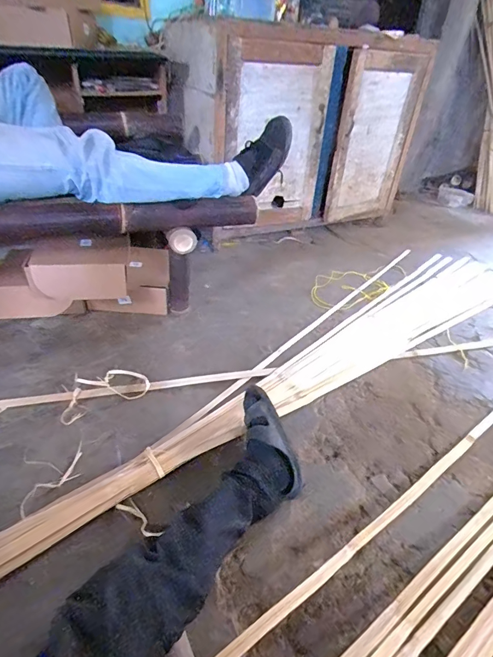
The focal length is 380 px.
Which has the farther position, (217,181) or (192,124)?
(192,124)

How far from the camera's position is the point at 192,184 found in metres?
1.064

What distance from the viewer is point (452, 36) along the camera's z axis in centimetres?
185.1

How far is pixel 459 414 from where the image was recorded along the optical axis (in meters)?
0.980

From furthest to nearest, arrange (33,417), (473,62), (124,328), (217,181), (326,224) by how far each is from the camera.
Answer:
(473,62), (326,224), (124,328), (217,181), (33,417)

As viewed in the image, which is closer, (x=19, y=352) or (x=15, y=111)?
(x=15, y=111)

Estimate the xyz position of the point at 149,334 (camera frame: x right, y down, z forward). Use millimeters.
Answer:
(-303, 18, 1200)

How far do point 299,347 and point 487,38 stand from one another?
1.914 meters

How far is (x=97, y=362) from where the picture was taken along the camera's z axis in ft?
3.625

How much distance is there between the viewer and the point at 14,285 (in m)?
1.127

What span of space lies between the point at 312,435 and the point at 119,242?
801mm

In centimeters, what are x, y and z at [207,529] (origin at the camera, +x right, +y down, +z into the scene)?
(-6.3, 32.7, 62.3)

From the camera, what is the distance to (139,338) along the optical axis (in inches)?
46.77

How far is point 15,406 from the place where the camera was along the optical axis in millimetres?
926

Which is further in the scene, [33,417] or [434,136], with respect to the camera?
[434,136]

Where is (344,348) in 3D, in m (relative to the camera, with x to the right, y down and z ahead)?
(0.296, 0.062, 1.163)

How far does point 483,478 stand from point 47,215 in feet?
4.317

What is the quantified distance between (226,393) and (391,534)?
47.9cm

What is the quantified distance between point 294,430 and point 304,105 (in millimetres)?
1147

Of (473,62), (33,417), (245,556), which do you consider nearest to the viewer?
(245,556)

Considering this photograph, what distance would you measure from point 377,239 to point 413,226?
0.806 feet

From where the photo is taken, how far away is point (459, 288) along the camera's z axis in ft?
4.848

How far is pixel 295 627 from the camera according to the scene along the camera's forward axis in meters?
0.620
